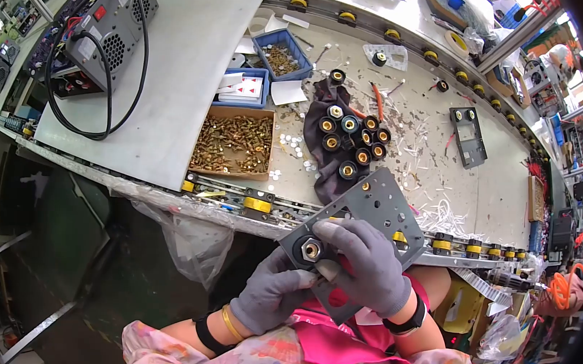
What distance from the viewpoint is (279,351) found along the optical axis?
0.677 ft

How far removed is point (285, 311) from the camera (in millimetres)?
245

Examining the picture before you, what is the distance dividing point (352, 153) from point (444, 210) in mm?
307

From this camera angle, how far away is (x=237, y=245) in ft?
1.743

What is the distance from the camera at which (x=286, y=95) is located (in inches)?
18.28

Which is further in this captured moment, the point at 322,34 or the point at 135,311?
the point at 135,311

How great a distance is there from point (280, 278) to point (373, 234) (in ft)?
0.382

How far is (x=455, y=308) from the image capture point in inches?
18.12

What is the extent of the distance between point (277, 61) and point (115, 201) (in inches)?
39.35

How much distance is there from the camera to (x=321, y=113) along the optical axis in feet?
1.526

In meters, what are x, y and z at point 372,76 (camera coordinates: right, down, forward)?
(0.219, -0.278, 0.513)

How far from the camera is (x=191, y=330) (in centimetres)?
22.8

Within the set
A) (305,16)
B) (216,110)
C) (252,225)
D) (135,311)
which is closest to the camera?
(252,225)

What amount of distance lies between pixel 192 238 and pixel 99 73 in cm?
45.0

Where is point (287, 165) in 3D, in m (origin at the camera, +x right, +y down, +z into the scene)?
(-0.008, -0.034, 0.445)

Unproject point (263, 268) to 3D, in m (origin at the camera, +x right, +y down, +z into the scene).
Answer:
(-0.035, 0.111, 0.267)

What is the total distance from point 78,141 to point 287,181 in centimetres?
48.1

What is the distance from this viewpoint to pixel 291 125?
1.522 feet

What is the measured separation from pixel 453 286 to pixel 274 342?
1.740 feet

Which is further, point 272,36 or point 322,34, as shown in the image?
point 322,34

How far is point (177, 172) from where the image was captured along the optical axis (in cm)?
34.1

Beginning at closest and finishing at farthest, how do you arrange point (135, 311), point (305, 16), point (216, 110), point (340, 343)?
point (340, 343)
point (216, 110)
point (305, 16)
point (135, 311)

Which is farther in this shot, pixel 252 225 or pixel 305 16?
pixel 305 16
